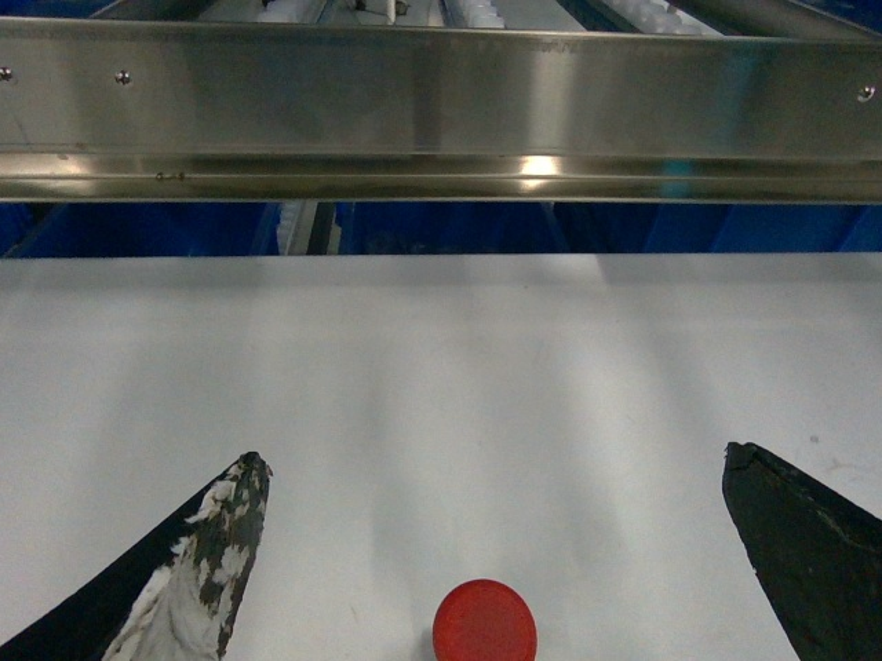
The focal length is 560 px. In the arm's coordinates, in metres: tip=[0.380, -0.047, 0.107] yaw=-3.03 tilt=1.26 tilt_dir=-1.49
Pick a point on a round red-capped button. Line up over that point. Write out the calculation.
Round red-capped button: at (485, 623)
Where the gripper would land: (456, 640)
Offset right in the picture ≈ 0.011 m
Offset up in the picture ≈ 0.006 m
Picture right, in the arm's axes = (cos(yaw), sin(yaw)) = (cos(-3.03), sin(-3.03)) = (-0.994, -0.111)
Picture up, in the arm's axes = (-sin(yaw), cos(yaw)) = (0.111, -0.994)
Move = offset right × picture right + offset up × picture up = 0.011 × (-0.994, -0.111) + 0.006 × (0.111, -0.994) = (-0.010, -0.007) m
Target = tip + move = (0.380, -0.047) + (-0.010, -0.007) = (0.370, -0.054) m
Length of the move = √((-0.010)² + (-0.007)²) = 0.012 m
Lined up to begin with (within 0.02 m)? 0.012 < 0.02, so yes
